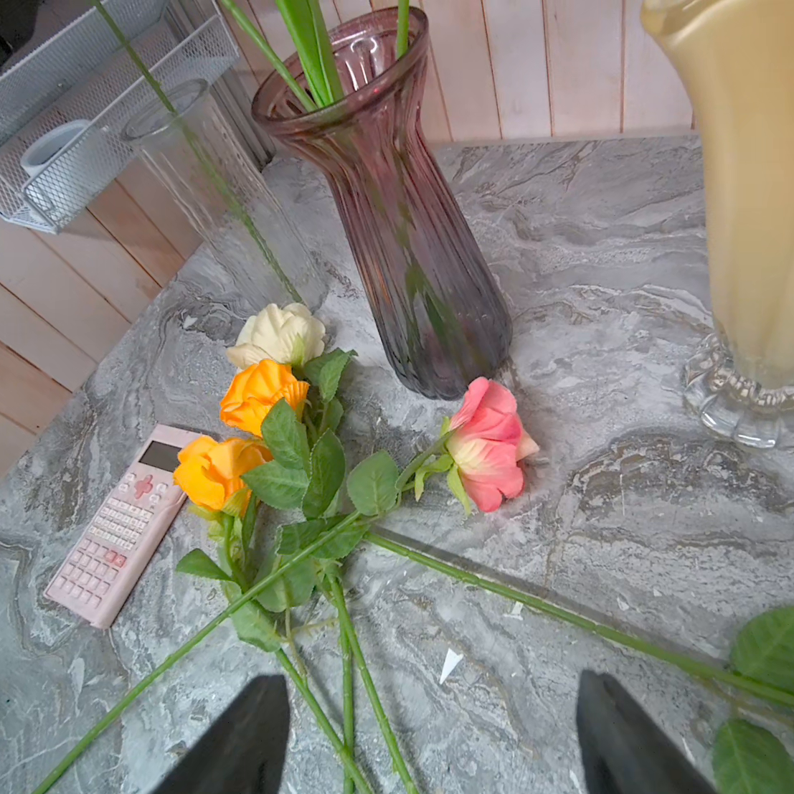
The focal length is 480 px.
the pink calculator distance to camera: 400 millimeters
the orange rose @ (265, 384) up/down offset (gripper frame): down: 56 millimeters
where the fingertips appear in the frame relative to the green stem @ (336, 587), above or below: below
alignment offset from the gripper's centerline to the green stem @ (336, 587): left: 69 millimeters, down: 146 millimeters
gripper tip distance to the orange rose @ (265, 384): 328 millimeters
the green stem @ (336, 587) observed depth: 322 millimeters
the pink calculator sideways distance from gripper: left: 276 millimeters
